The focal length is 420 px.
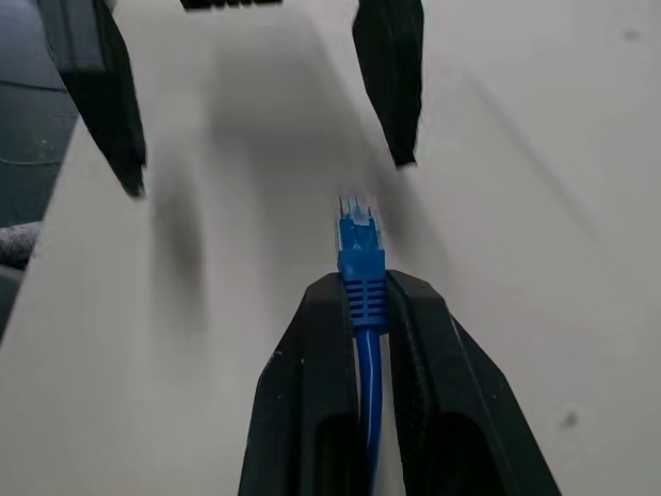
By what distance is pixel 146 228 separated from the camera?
155 mm

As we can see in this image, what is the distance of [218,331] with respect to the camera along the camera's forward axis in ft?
0.444

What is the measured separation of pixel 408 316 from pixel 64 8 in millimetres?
103

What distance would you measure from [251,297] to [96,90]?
0.077 m

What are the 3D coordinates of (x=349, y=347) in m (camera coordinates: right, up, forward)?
(0.003, -0.017, 0.070)

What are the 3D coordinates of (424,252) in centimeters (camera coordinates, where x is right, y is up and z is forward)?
(3.6, -0.2, 16.1)

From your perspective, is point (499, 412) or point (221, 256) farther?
point (221, 256)

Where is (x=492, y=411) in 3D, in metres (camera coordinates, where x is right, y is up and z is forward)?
(0.024, -0.024, 0.062)

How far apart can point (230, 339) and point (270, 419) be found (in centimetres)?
7.7

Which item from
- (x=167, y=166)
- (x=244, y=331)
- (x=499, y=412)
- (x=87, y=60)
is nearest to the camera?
(x=499, y=412)

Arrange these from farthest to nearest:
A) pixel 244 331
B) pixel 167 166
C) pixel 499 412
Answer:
pixel 167 166 → pixel 244 331 → pixel 499 412

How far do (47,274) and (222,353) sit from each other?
0.225 ft

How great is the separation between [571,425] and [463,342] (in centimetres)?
8.5

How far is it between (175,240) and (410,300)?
0.104 metres

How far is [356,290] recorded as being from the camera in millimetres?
94

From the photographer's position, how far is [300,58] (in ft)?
0.745

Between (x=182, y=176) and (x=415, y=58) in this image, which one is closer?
(x=415, y=58)

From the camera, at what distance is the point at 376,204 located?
17.3 cm

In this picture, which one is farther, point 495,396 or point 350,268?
point 350,268

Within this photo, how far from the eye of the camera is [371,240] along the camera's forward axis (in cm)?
10.2

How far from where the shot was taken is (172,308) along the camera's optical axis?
0.453ft

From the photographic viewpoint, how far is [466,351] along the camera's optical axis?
69mm

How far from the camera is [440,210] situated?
17.4 cm
